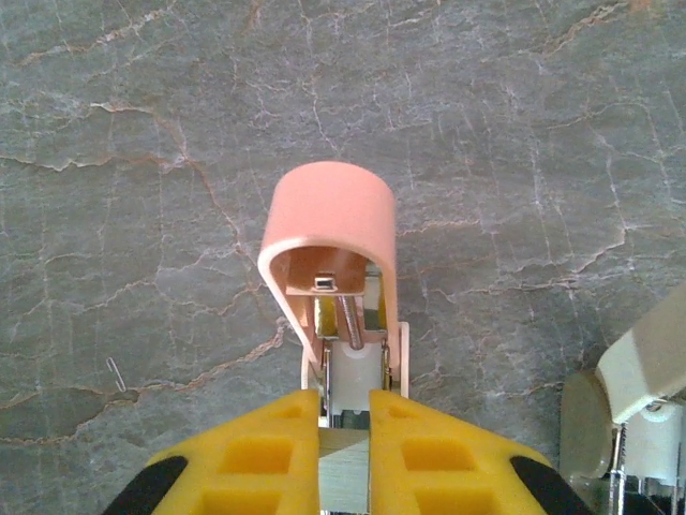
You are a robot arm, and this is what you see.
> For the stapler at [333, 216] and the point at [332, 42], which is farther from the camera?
point at [332, 42]
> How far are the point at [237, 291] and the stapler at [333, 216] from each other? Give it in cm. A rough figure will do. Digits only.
8
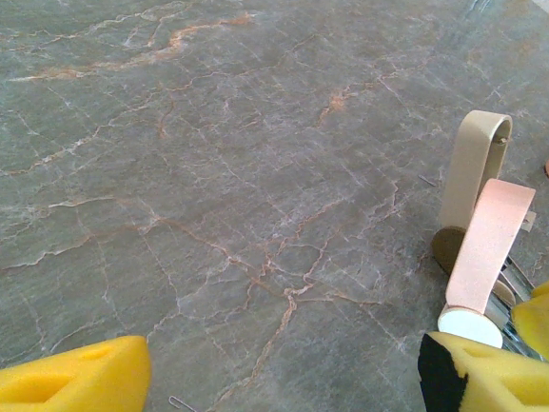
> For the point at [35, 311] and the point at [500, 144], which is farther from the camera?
point at [500, 144]
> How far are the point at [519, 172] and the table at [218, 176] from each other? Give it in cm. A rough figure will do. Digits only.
23
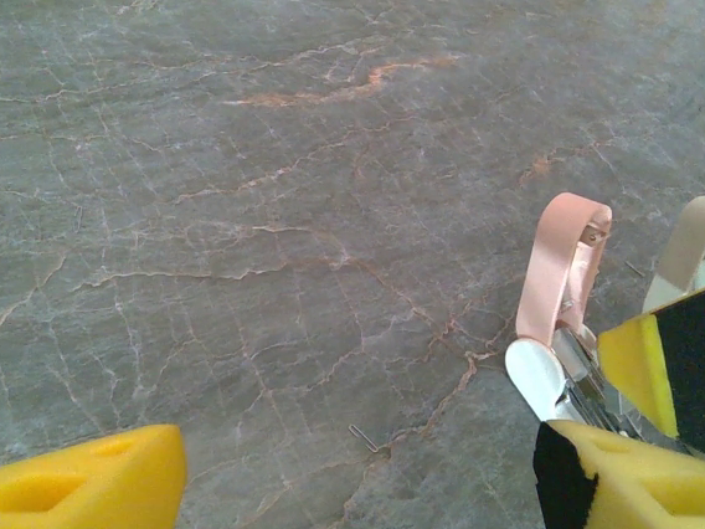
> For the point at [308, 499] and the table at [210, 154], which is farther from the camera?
table at [210, 154]
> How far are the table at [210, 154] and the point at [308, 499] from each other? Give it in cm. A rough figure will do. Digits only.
15
